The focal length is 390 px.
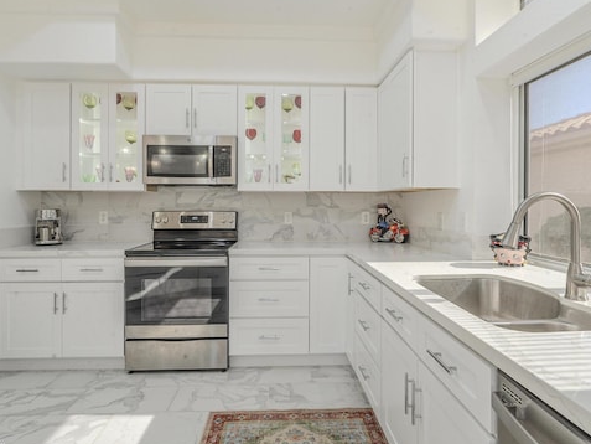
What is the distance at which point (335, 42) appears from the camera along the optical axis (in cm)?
299

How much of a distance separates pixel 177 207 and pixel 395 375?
90.4 inches

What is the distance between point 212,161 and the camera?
293 cm

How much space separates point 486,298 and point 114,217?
9.36ft

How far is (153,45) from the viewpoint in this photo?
2.90 meters

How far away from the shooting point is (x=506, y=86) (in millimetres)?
2267

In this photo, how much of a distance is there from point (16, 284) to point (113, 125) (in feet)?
4.30

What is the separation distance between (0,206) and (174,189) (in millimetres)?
1218

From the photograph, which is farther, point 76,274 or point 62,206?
point 62,206

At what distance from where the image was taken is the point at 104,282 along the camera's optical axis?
2.74 m

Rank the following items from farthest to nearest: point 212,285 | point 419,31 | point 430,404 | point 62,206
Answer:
point 62,206
point 212,285
point 419,31
point 430,404

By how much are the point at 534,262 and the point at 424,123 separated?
1.00 m

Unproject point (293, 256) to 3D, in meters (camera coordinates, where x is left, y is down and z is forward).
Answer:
(0.02, 0.24, 2.82)

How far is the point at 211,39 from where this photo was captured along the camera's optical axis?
293cm

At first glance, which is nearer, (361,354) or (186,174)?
(361,354)

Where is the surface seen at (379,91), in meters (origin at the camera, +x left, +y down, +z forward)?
(-0.65, -1.01, 2.99)

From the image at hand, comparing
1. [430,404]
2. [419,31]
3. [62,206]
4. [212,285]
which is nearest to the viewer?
[430,404]

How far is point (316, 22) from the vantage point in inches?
114

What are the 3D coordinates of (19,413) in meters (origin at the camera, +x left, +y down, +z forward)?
(1.56, 1.08, 2.23)

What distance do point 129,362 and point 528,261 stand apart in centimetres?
260

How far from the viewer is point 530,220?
222 cm

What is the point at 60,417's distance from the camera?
86.4 inches

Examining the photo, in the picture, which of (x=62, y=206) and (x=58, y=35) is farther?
(x=62, y=206)
